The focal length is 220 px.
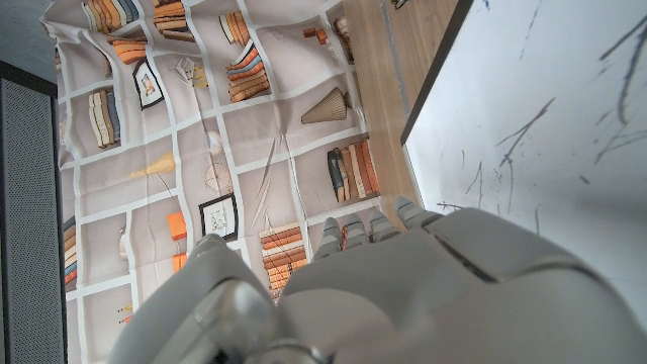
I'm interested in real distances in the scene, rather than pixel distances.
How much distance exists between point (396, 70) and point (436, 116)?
13.8 cm

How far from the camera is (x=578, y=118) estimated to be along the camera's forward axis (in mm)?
89

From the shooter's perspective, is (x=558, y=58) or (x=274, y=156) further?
(x=274, y=156)

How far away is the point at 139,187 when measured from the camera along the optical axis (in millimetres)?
601

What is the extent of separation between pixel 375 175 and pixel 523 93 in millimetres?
446

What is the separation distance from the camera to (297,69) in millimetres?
596

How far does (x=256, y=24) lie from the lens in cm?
61.8

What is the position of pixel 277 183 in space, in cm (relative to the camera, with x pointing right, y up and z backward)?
(-10.4, 1.0, -57.3)

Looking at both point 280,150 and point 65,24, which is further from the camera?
point 65,24

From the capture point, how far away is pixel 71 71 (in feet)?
2.200

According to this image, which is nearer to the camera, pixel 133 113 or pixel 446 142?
pixel 446 142

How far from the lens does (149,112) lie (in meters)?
0.632

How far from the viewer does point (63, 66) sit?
2.208 feet

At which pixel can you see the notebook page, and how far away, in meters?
(547, 120), 0.101 meters

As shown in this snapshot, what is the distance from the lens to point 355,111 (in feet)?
1.845

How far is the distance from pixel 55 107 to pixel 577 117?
1.937 meters

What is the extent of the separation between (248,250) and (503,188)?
526 millimetres

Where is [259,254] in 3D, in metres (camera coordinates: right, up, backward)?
(-0.145, -0.150, -0.552)
